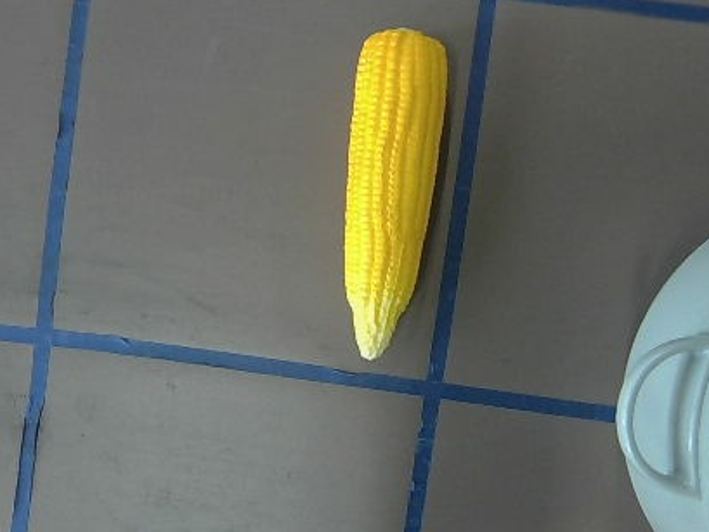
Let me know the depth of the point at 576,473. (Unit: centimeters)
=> 48.0
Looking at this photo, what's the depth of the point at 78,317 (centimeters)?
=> 47.9
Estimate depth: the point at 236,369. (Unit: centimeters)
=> 48.0
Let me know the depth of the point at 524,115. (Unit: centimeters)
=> 48.2
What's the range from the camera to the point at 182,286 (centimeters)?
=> 48.0
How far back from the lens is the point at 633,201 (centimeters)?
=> 48.1
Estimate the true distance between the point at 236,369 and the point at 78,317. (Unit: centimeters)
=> 10.1
